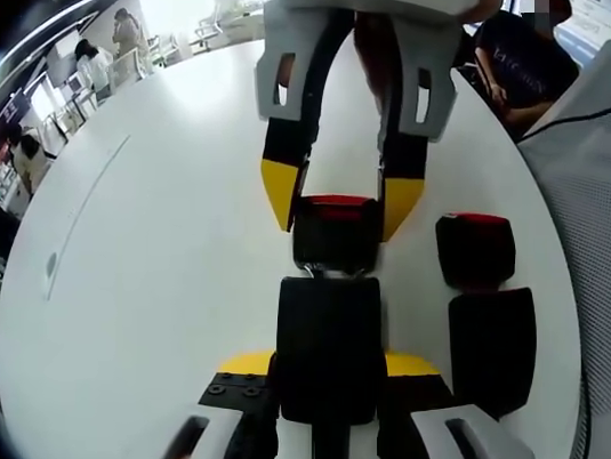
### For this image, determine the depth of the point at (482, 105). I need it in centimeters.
24.4 cm

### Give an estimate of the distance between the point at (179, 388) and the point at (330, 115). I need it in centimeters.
26.9 cm

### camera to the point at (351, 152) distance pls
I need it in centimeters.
19.8 cm

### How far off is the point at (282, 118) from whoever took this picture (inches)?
4.3 in

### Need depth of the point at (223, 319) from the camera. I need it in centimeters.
13.4 cm

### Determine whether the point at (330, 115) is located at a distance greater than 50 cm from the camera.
No

